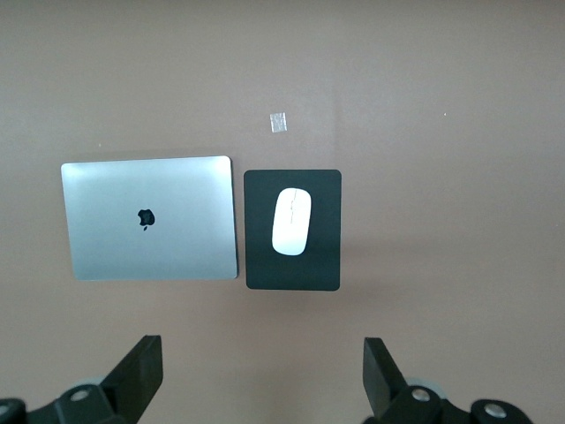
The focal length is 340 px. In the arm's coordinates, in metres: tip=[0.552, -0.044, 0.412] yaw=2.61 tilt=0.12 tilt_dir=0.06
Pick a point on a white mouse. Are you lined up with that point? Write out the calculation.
White mouse: pixel (291, 223)
Going straight down, the gripper lands at: (303, 215)
Error right in the image ≈ -0.019 m
Error up in the image ≈ -0.013 m
Image right, in the arm's axes = (cos(yaw), sin(yaw)) = (cos(2.61), sin(2.61)) = (-0.862, 0.507)
Image up, in the arm's axes = (-sin(yaw), cos(yaw)) = (-0.507, -0.862)
Move = error right × image right + error up × image up = -0.019 × (-0.862, 0.507) + (-0.013) × (-0.507, -0.862) = (0.023, 0.002) m
Goal = tip + move = (0.552, -0.044) + (0.023, 0.002) = (0.575, -0.042) m
Distance to move = √(0.023² + 0.002²) = 0.023 m
Lined up (within 0.02 m)? 0.023 ≥ 0.02, so no
